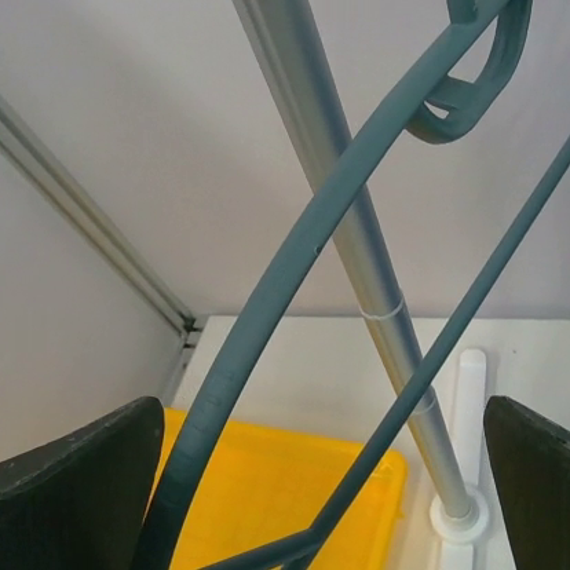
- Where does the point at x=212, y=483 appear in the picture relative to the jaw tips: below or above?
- below
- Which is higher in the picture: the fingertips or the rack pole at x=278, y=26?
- the rack pole at x=278, y=26
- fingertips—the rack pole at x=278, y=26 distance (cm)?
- 10.5cm
